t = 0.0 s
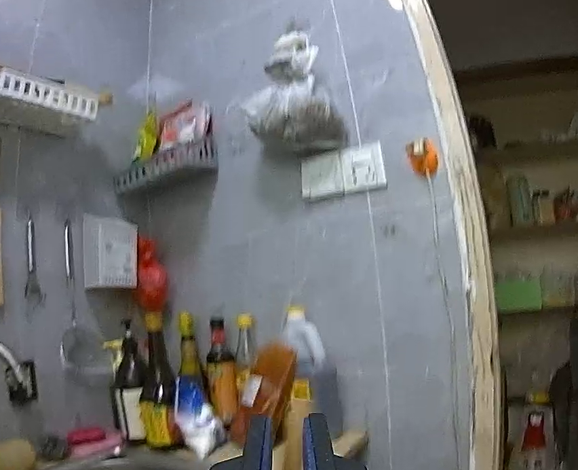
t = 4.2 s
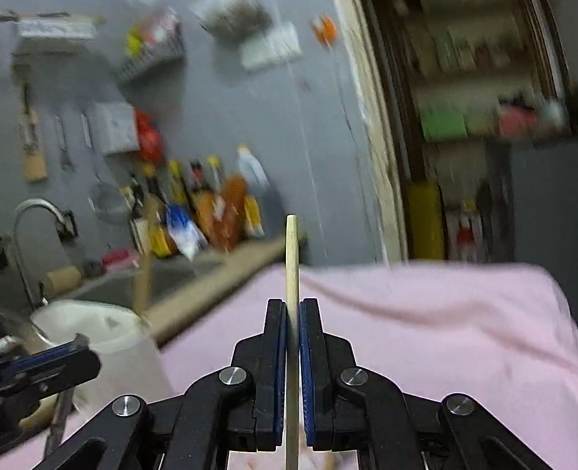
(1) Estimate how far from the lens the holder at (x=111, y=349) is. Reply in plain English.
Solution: Estimated at 21.4 centimeters.
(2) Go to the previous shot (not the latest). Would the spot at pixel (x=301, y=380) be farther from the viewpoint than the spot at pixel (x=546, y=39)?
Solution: No.
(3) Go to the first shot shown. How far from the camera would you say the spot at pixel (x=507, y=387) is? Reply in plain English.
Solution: It's roughly 162.2 centimeters from the lens.
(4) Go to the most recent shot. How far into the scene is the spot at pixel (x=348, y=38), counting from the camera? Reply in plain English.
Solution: Somewhere near 72.5 centimeters.
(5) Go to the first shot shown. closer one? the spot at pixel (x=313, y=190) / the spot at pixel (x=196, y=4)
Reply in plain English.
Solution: Pretty sure it's the spot at pixel (x=313, y=190).
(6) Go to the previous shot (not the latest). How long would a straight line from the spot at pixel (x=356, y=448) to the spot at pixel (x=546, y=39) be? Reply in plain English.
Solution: Best guess: 211.2 centimeters.
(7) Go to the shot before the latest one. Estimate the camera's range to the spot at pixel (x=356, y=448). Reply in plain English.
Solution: Estimated at 67.5 centimeters.
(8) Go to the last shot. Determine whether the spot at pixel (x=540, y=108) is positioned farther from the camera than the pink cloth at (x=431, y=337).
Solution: Yes.
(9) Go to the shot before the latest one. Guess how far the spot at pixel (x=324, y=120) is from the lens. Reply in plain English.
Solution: About 78.4 centimeters from the camera.
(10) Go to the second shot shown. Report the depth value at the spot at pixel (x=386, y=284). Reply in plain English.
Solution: Around 46.2 centimeters.
